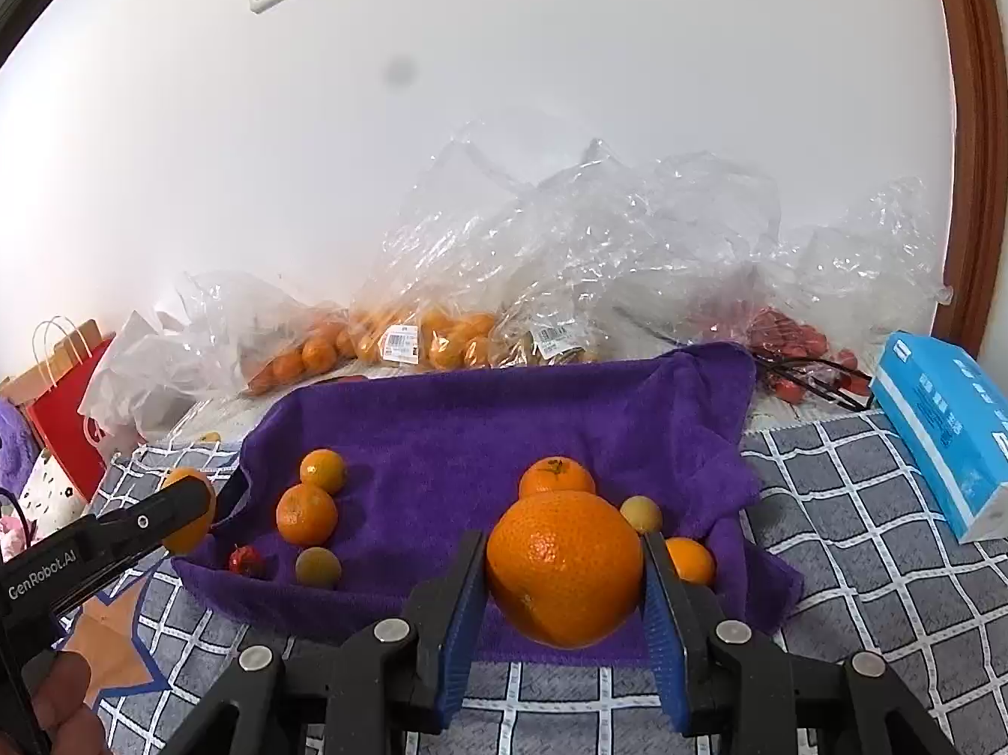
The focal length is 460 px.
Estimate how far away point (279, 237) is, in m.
0.469
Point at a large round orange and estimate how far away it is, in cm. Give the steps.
Position in the image: (565, 570)
Endpoints: (487, 569), (643, 569)
Apparent size = 643 - 487 = 156 px
Physical size: about 3.6 cm
Depth = focal length * physical size / apparent size = 460 * 3.6 / 156 = 10.6 cm
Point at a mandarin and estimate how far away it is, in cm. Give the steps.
Position in the image: (555, 475)
Endpoints: (520, 479), (590, 474)
Apparent size = sqrt((590 - 520)^2 + (479 - 474)^2) = 70 px
Physical size: about 3.8 cm
Depth = focal length * physical size / apparent size = 460 * 3.8 / 70 = 25.0 cm
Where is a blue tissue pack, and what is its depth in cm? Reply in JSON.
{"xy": [959, 434], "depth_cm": 20.3}
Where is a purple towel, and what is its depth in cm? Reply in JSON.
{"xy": [480, 420], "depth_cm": 35.3}
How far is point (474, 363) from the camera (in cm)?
41.9
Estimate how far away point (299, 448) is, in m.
0.338
